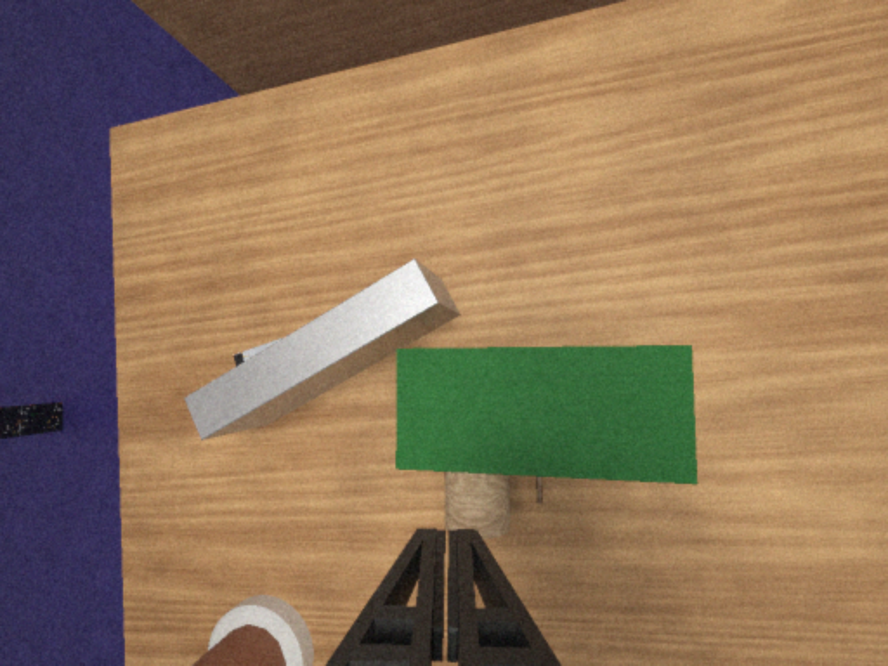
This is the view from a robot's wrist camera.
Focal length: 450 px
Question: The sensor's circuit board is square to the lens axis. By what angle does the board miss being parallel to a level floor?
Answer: About 13 degrees

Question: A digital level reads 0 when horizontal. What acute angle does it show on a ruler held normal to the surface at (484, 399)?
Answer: About 90 degrees

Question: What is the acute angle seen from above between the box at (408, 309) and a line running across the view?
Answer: About 28 degrees

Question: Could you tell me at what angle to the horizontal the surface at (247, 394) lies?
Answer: About 0 degrees

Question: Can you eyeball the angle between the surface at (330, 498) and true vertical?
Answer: About 90 degrees

